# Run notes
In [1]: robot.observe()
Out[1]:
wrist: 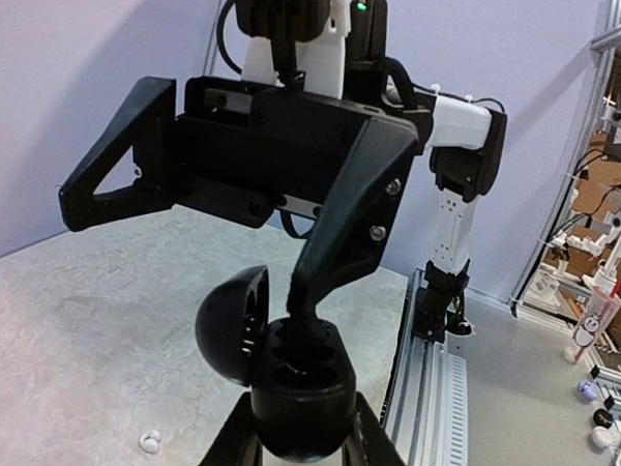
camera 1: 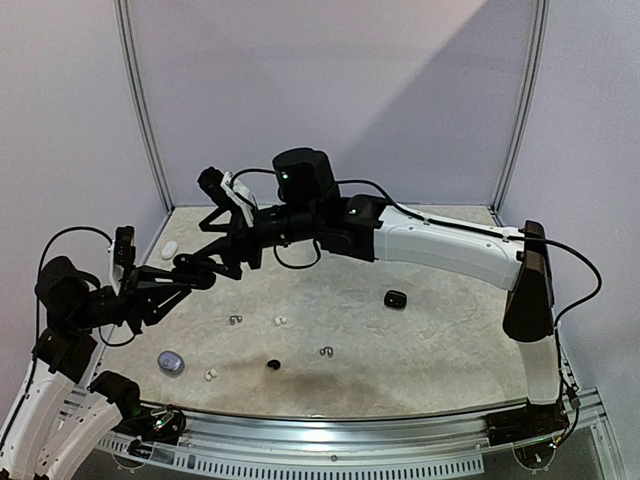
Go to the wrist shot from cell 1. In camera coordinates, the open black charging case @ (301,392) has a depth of 0.06 m.
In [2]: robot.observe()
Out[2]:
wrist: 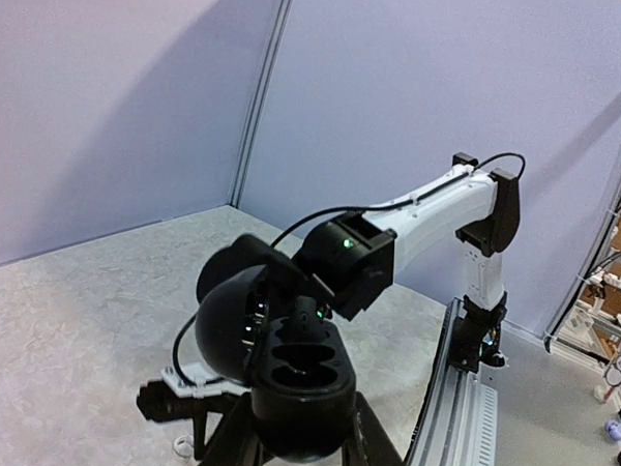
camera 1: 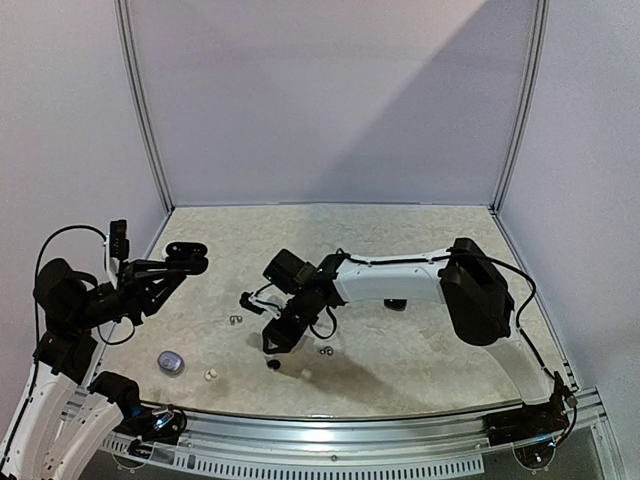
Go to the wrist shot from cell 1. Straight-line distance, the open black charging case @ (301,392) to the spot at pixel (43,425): 0.41 m.
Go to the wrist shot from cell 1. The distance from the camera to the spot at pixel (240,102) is 0.16 m.
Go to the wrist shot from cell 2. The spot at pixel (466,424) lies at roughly 0.47 m from the camera.
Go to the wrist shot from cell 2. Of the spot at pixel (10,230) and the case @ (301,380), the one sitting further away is the spot at pixel (10,230).
